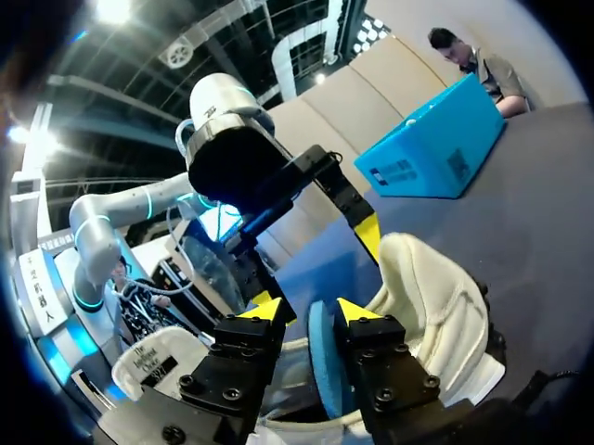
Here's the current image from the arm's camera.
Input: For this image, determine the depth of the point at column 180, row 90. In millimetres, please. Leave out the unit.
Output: 2845
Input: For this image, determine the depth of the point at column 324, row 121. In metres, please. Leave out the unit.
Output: 1.975
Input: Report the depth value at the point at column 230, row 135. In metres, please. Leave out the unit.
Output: 0.110
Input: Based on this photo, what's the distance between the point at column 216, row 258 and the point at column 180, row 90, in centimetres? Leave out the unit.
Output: 394.0
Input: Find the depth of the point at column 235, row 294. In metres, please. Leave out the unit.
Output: 2.399
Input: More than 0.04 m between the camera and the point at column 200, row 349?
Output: yes
